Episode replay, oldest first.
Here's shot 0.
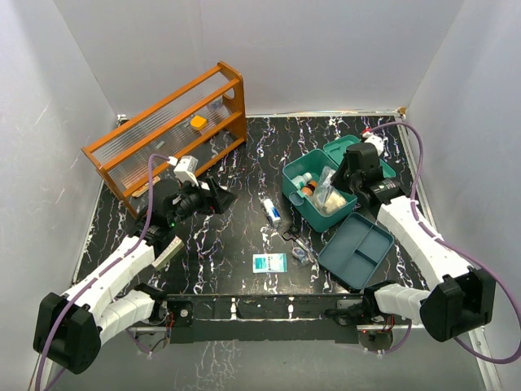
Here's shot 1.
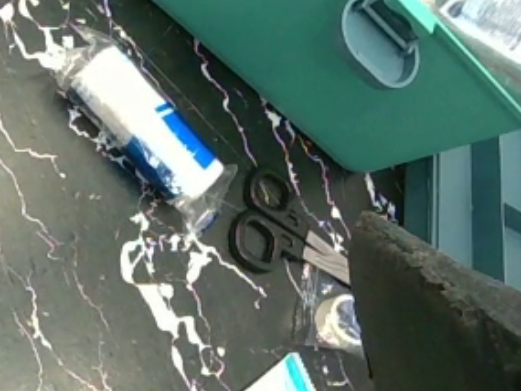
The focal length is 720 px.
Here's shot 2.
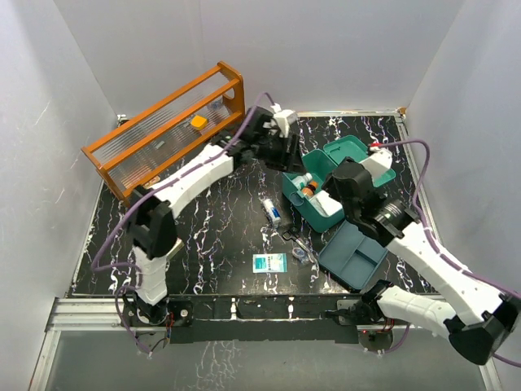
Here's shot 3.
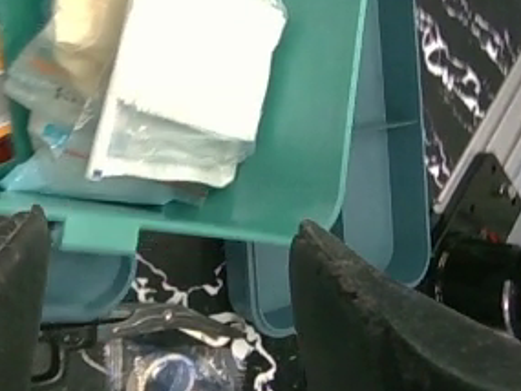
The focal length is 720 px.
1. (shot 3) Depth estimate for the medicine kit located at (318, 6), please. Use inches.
about 12.3in
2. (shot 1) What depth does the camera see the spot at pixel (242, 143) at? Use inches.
about 16.1in
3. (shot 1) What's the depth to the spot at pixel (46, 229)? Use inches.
about 12.5in
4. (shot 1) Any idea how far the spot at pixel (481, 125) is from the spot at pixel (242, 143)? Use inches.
about 5.0in
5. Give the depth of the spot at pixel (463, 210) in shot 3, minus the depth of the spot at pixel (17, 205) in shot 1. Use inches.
9.7in
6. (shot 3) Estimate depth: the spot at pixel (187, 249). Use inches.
about 15.7in
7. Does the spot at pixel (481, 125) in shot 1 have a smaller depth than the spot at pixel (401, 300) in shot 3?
no
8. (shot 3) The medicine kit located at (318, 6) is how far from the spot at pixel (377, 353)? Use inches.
about 9.7in
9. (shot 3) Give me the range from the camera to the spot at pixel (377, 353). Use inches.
about 3.5in
